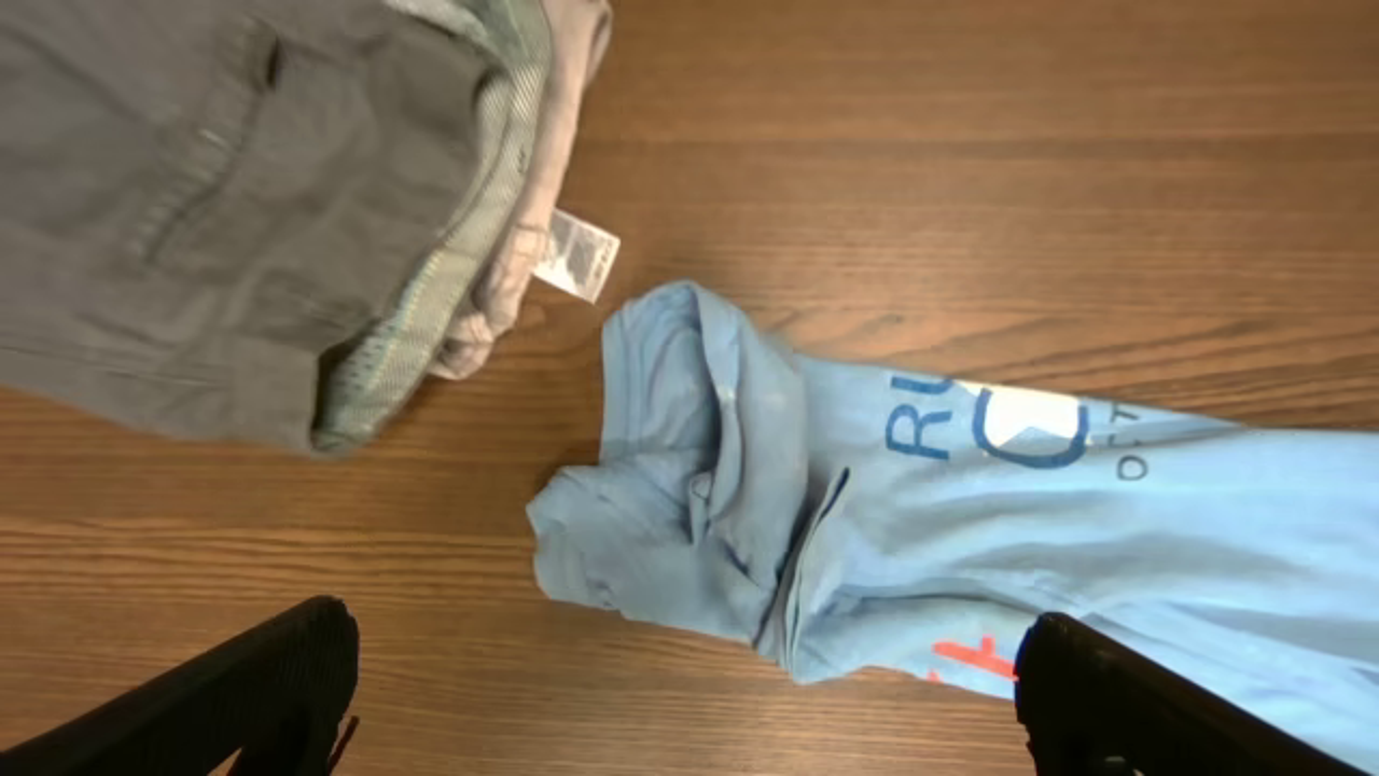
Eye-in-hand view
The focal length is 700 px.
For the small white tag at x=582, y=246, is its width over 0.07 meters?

no

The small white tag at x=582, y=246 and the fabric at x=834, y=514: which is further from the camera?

the small white tag

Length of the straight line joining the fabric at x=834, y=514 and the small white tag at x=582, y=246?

7.4 inches

